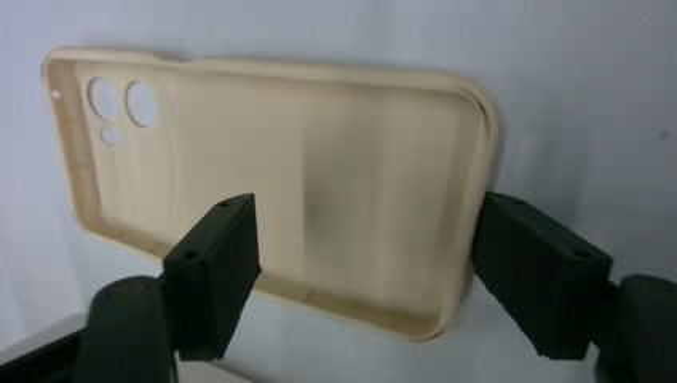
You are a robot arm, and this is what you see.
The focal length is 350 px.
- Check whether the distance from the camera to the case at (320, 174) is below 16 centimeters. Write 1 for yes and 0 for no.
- 1
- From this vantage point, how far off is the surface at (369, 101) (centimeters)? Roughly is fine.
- The camera is 11 centimeters from the surface at (369, 101).
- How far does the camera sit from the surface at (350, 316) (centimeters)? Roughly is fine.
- Close to 13 centimeters.
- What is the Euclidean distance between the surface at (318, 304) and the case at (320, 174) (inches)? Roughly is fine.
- Just about 2 inches.
